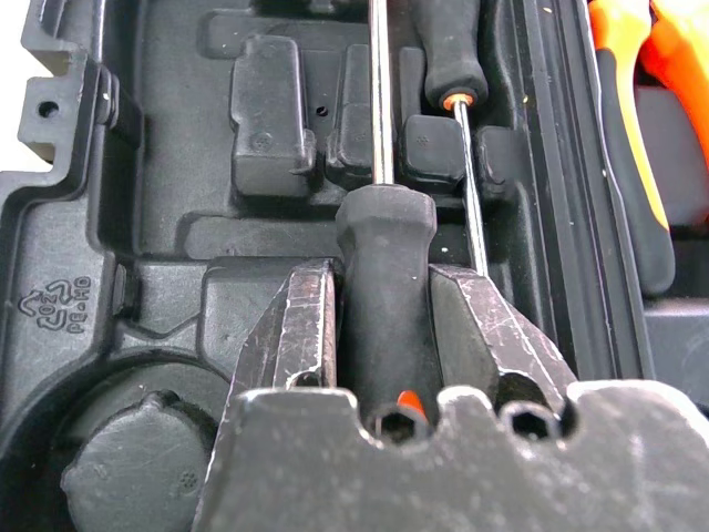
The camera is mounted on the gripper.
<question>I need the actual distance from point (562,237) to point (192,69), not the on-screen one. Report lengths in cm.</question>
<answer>about 12.7 centimeters</answer>
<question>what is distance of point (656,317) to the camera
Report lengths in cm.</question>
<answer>about 11.8 centimeters</answer>
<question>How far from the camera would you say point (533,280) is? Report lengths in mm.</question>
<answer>about 120 millimeters</answer>
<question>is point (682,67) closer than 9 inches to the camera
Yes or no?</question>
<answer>yes</answer>
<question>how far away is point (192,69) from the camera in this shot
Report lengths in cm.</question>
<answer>about 14.4 centimeters</answer>
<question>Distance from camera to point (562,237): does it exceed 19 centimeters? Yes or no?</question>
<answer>no</answer>
